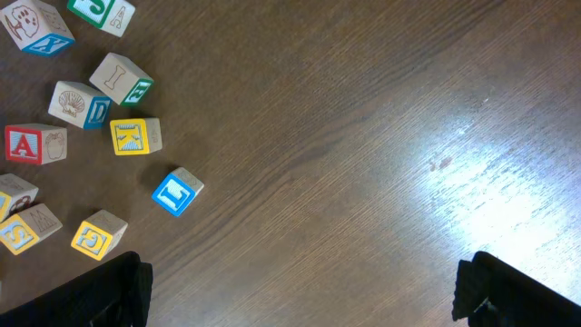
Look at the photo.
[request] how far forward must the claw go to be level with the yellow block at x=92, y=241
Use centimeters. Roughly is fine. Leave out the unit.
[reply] 14
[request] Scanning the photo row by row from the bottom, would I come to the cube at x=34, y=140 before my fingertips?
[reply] no
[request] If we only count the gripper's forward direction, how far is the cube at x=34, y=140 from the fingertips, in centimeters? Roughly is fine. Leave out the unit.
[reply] 17
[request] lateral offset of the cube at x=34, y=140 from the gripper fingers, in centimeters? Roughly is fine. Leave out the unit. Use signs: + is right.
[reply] -22
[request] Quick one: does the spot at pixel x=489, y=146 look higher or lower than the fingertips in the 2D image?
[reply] higher
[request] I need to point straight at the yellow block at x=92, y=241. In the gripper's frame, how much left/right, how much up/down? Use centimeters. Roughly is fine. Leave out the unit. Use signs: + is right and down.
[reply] [-18, 11]
